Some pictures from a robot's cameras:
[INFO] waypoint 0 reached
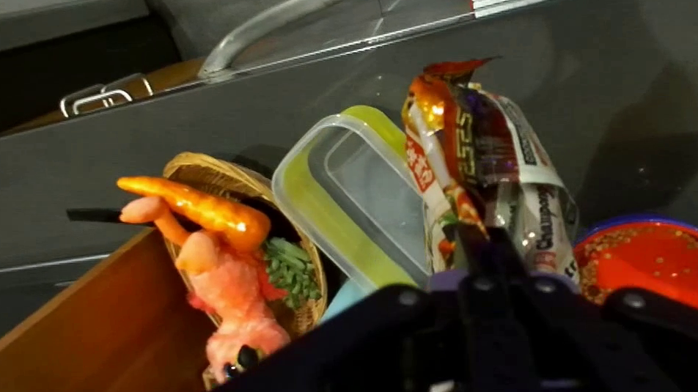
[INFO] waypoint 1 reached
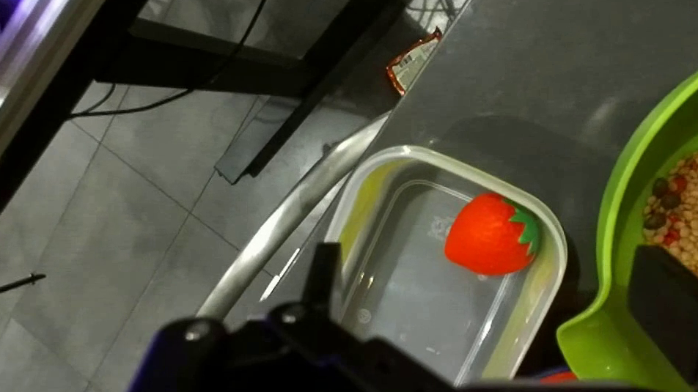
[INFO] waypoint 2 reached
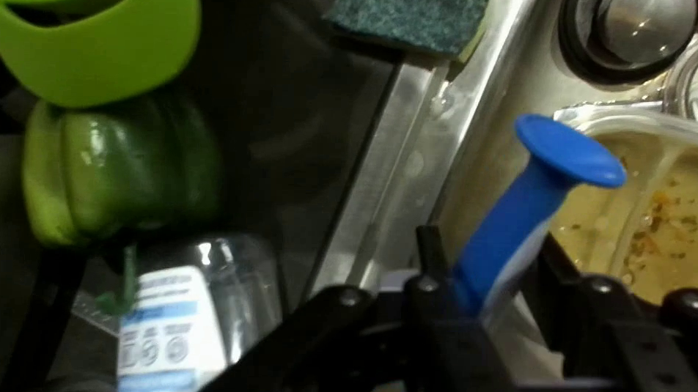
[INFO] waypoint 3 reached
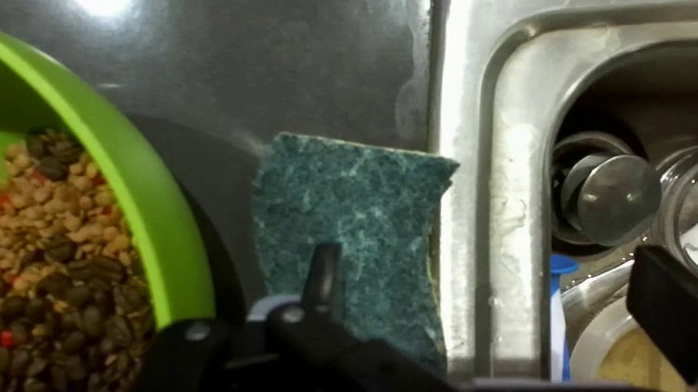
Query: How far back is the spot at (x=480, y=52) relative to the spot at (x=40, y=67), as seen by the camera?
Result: approximately 2.4 inches
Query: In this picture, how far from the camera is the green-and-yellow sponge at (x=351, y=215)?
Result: approximately 7.4 inches
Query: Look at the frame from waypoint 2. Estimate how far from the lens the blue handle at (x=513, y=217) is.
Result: approximately 5.7 inches
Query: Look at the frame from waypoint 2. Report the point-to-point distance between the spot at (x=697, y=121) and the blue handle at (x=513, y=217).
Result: approximately 9.2 inches
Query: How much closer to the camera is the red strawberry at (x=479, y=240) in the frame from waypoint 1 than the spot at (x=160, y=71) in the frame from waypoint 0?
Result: 44.0 inches
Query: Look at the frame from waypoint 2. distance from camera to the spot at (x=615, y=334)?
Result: approximately 3.8 inches
